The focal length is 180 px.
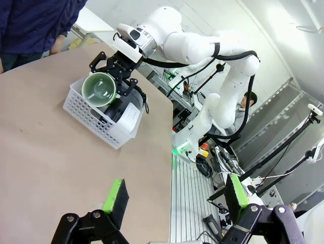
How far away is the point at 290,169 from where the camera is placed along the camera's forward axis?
122.9 centimetres

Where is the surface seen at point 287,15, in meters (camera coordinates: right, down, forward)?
(1.853, -1.610, 1.891)

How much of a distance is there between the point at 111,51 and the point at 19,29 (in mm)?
645

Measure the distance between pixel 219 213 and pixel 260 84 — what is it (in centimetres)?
330.8

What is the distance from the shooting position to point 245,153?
12.054 feet

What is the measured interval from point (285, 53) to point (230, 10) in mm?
1368

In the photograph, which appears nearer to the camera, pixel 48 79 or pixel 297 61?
pixel 48 79

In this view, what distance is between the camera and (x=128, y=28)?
41.4 cm

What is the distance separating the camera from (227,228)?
0.850m

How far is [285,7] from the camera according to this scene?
1801 mm

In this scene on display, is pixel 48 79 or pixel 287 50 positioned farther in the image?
pixel 287 50

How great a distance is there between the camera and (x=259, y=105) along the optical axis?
144.27 inches

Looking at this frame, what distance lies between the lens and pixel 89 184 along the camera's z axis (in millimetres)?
362

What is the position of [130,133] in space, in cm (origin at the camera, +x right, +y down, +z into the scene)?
(-8.4, 2.4, 48.0)

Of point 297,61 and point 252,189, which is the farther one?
point 297,61

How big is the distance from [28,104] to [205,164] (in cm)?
105.5

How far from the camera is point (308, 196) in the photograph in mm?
1805

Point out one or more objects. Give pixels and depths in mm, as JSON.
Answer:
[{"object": "basket", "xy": [96, 115], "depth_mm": 446}]
